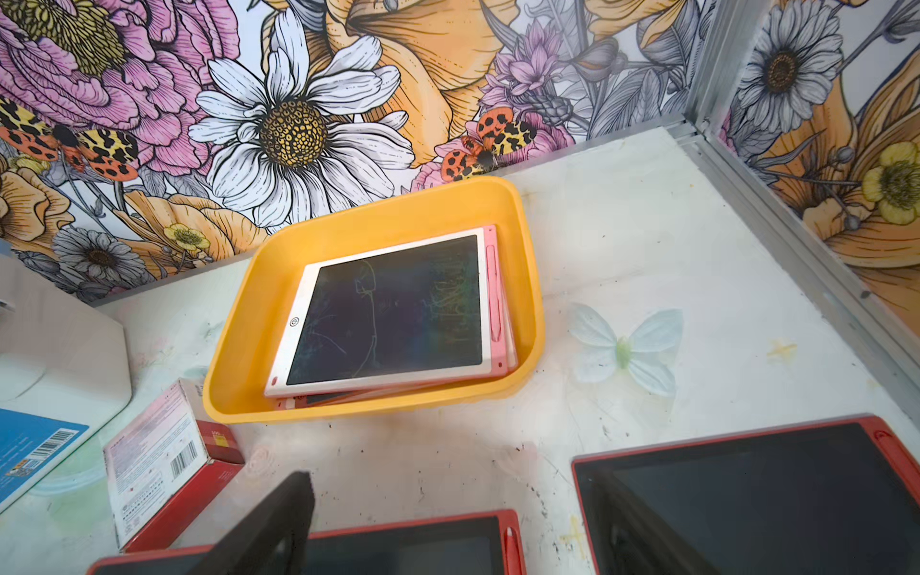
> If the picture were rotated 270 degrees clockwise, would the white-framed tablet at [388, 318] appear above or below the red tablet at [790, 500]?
Below.
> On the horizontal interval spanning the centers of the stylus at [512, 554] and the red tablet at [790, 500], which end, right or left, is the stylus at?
Left.
